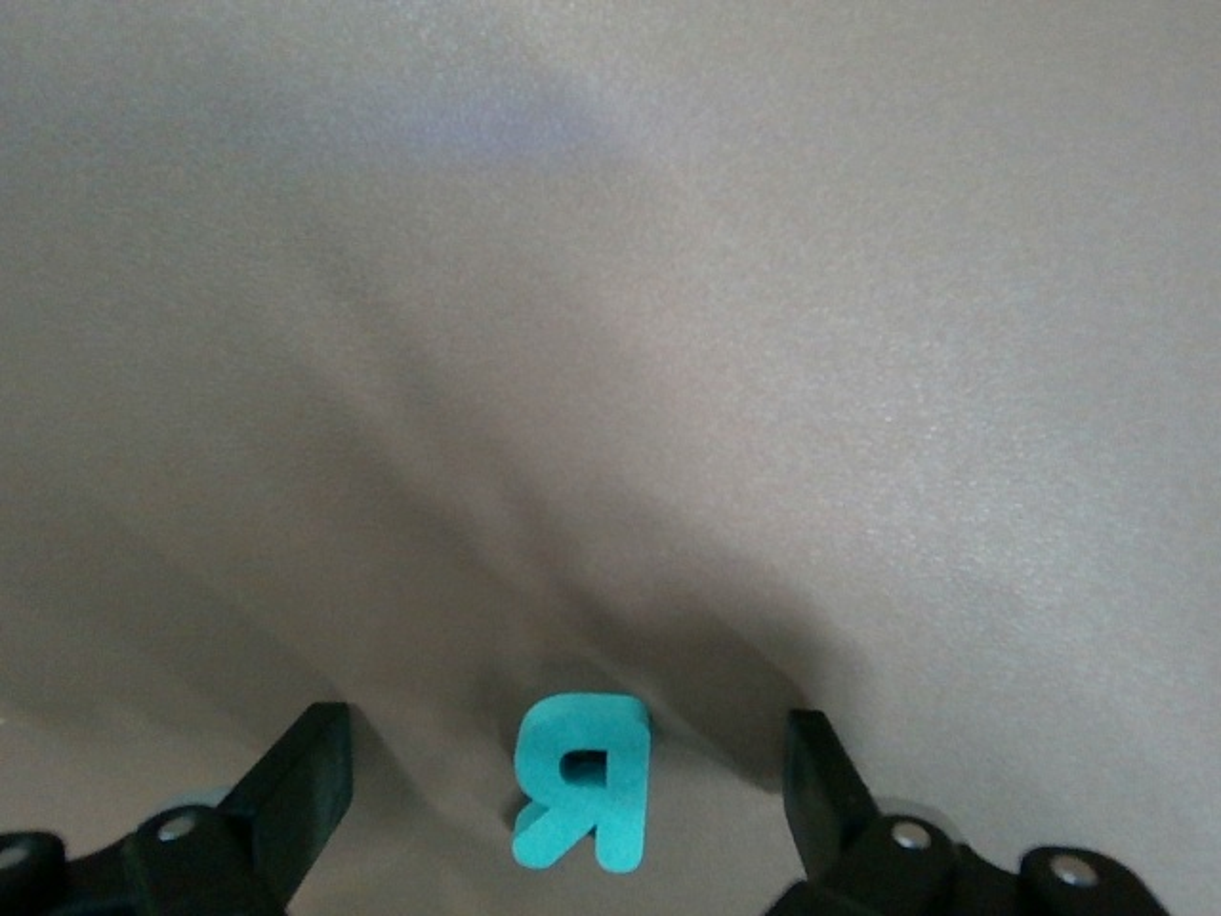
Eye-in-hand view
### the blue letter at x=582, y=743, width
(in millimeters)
It's about 23 millimeters across.

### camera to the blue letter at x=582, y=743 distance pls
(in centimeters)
13.6 centimeters, roughly.

